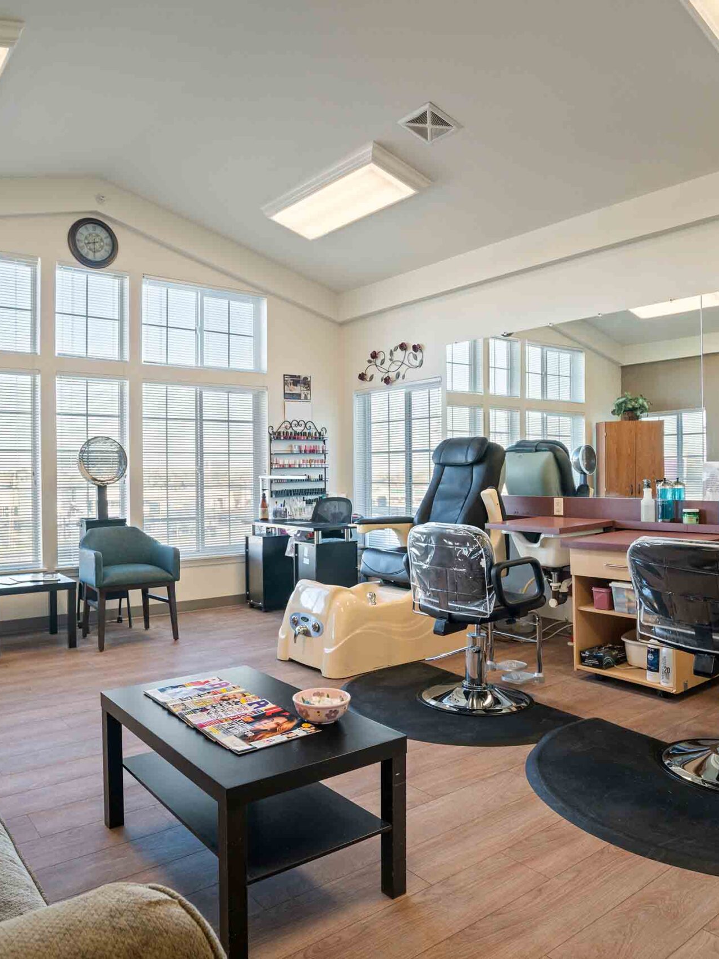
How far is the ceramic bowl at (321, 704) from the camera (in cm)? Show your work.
Edges: (293, 701), (350, 701)
Actual size ≈ 16.2 cm
Apparent size = 350 - 293 = 57 px
Focal length ≈ 720 px
Depth = focal length · actual size / apparent size = 720 · 16.2 / 57 = 204.6 cm
